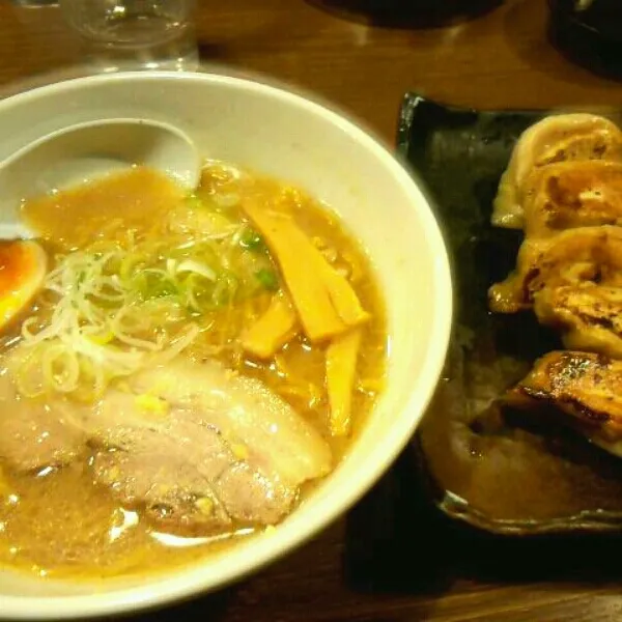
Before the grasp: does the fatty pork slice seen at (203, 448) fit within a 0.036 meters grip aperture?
no
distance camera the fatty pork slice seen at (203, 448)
About 15.8 inches.
